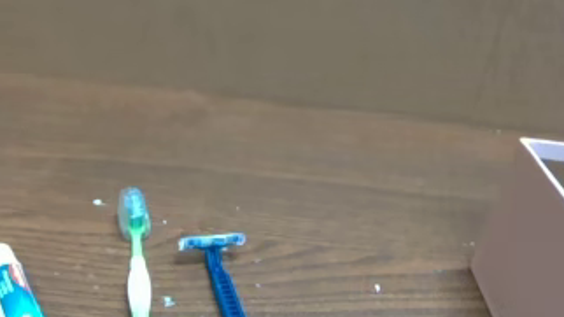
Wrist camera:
Query: So how far away from us is the spot at pixel (342, 125) in this picture, in m?
Result: About 0.595 m.
Query: How far away from the viewer does the spot at pixel (270, 314) sit, in m?
Result: About 0.341 m.
Query: Judging by depth only, is the spot at pixel (522, 205) nearer to the viewer than the spot at pixel (472, 254)? True or false?
Result: True.
Query: Need the closer of the spot at pixel (205, 242) and the spot at pixel (344, 93) to the camera.
Result: The spot at pixel (205, 242).
Query: Give me the direct distance from the spot at pixel (522, 205) to the spot at pixel (342, 125). (in m)
Result: About 0.272 m.
Query: Estimate how far the spot at pixel (270, 314) lies from the spot at pixel (344, 93) in the physical scene. (in m)
Result: About 0.336 m.
Query: What's the camera depth reading for the spot at pixel (479, 84), in m?
Result: About 0.624 m.
